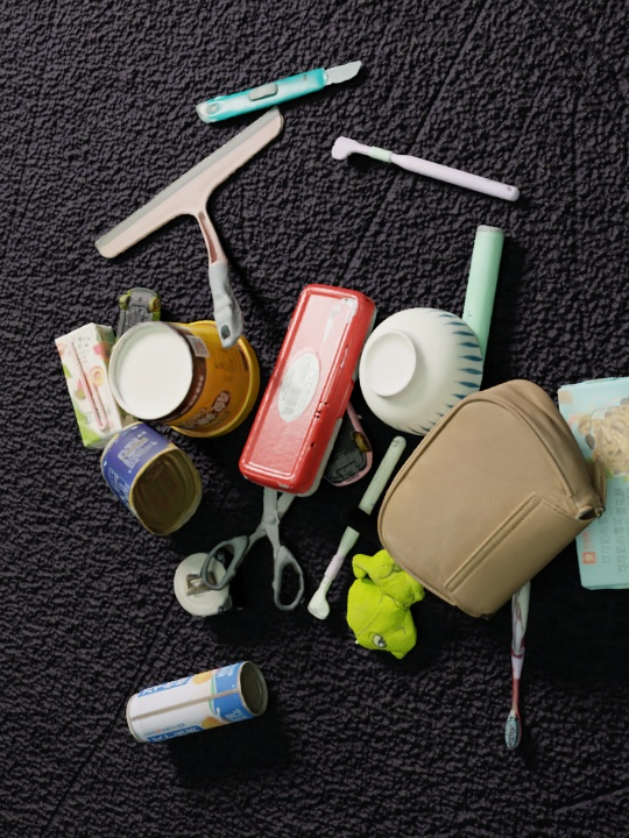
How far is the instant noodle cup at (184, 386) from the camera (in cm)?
104.2
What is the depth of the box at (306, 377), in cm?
100.3
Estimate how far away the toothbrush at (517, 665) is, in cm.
94.8
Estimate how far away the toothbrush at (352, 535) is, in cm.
101.3
